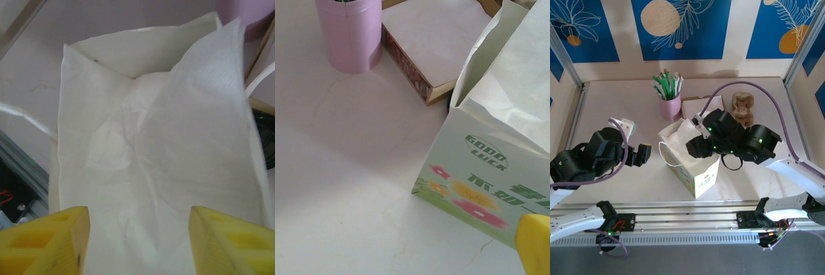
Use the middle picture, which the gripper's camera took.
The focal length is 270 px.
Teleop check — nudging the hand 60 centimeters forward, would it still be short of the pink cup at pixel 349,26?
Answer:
no
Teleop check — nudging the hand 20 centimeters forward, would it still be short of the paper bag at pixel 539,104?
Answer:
no
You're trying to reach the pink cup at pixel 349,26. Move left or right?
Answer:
left
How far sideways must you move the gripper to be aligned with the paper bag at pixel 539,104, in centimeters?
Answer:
right 10.3
